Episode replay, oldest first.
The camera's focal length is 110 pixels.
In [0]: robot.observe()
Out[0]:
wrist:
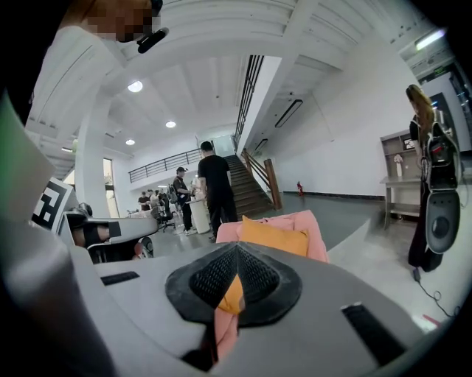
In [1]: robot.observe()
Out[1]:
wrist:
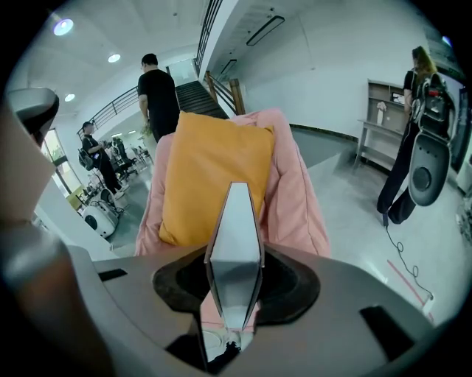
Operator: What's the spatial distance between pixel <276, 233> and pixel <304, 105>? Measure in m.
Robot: 2.74 meters
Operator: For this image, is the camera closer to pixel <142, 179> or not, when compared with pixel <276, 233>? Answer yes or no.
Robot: No
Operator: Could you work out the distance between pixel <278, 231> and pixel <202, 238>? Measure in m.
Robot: 0.24 meters
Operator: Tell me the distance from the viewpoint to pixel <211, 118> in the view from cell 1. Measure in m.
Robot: 0.35 meters
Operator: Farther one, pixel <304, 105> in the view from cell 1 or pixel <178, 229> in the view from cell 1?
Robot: Pixel <304, 105> in the view from cell 1
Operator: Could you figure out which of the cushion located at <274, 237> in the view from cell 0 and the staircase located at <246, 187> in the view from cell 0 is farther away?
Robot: The staircase
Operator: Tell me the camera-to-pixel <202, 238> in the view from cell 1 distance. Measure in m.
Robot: 0.34 meters
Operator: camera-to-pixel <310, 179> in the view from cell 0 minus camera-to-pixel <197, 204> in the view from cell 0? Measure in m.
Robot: 0.61 meters
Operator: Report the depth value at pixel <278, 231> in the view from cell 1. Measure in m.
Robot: 0.29 meters
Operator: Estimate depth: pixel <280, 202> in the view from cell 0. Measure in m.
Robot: 2.55 meters
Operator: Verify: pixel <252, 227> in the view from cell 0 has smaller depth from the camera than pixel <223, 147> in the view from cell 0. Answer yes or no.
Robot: Yes
